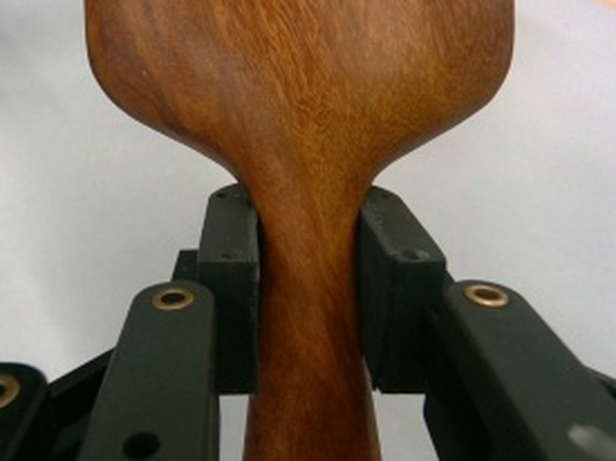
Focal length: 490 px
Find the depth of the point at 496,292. About 78 millimeters
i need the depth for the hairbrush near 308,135 About 94 millimeters
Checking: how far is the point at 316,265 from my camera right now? About 93 millimeters
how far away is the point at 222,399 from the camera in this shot About 162 millimeters
